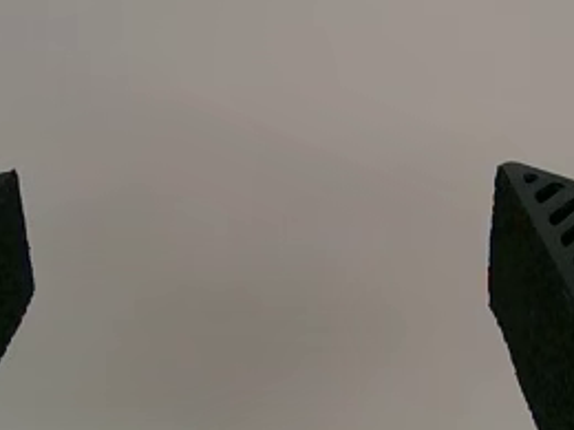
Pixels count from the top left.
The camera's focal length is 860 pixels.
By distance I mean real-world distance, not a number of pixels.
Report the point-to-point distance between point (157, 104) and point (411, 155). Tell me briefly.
approx 4.8 inches
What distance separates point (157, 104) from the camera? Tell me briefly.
It's roughly 14.9 inches from the lens.
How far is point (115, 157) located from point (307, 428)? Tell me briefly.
My estimate is 5.3 inches.
